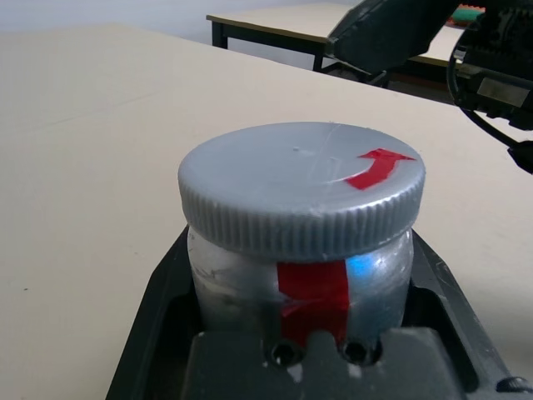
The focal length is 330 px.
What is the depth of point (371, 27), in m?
0.126
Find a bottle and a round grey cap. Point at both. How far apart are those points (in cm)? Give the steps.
Bottle: pixel (301, 210), depth ≈ 6.2 cm
Round grey cap: pixel (296, 191), depth ≈ 6.8 cm
Difference across the image ≈ 0.4 cm
Depth difference = 6.8 - 6.2 = 0.6 cm
Straight-line distance = sqrt(difference across the image^2 + depth difference^2) = sqrt(0.4^2 + 0.6^2) = 0.7 cm
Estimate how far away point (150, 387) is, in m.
0.062
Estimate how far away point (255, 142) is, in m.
0.091
